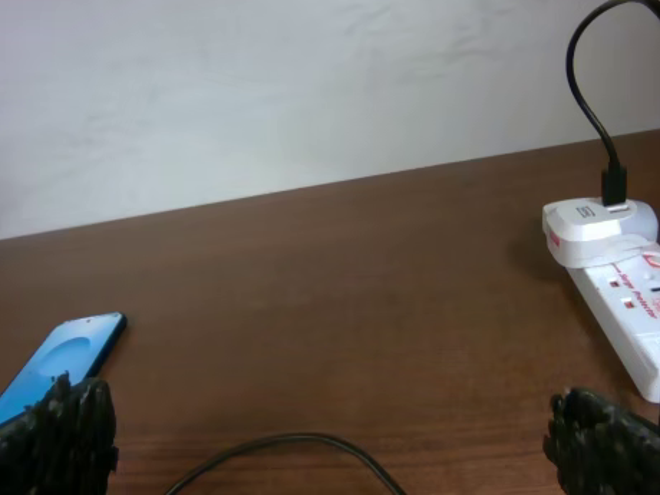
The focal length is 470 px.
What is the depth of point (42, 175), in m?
0.64
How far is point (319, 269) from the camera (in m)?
0.46
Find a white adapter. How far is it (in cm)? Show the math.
Pixel: (597, 234)
Endpoints: (596, 200), (605, 262)
Size in pixels = √((605 − 596)² + (262 − 200)²) = 63 px
Physical size ≈ 4.8 cm
Distance from the camera = focal length × physical size / size in pixels = 470 × 4.8 / 63 = 35.8 cm
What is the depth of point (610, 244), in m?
0.33
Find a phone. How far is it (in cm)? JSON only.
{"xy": [75, 349], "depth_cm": 40.5}
